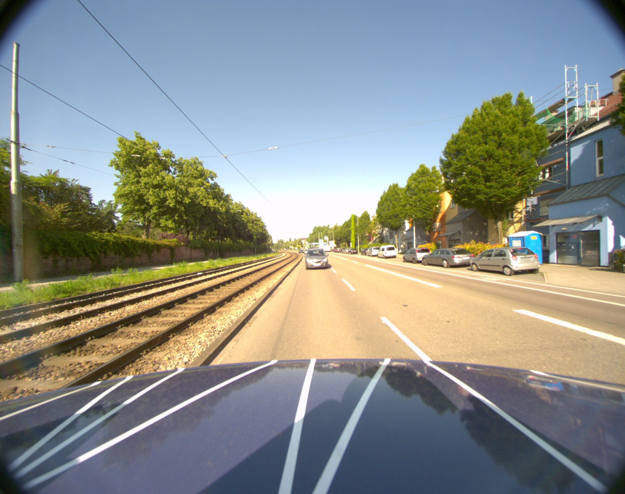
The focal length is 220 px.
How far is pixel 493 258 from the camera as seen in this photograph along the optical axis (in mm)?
12575

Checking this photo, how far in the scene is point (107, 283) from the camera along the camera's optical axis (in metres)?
9.17

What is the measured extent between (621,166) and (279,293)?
19.6 metres

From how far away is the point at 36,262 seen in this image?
1155 cm

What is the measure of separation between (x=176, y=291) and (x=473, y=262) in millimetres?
16657

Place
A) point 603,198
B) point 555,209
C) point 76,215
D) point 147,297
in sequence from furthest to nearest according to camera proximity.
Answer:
point 76,215 > point 555,209 > point 603,198 > point 147,297

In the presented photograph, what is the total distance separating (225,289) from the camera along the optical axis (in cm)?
1010

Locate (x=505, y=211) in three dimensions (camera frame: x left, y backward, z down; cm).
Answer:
(-1578, -1811, -311)

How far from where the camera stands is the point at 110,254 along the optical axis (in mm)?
16279

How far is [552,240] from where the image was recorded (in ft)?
47.1

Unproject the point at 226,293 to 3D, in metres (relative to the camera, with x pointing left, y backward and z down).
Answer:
(3.62, -9.06, 1.84)

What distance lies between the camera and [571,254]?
13.3 meters

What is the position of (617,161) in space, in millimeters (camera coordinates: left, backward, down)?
(-16902, -12216, -4885)

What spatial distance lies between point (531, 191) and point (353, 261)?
51.8 feet

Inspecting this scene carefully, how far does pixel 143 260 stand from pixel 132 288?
40.1 feet

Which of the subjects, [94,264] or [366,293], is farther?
[94,264]

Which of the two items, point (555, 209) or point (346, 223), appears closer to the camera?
point (555, 209)

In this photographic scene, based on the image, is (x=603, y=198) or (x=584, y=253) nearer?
(x=603, y=198)

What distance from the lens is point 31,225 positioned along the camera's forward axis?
1179 centimetres

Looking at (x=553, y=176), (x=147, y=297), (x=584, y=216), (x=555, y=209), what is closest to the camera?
(x=147, y=297)

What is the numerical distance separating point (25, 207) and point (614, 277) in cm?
2824

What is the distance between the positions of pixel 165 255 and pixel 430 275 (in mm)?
24333

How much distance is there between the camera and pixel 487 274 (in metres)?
13.2
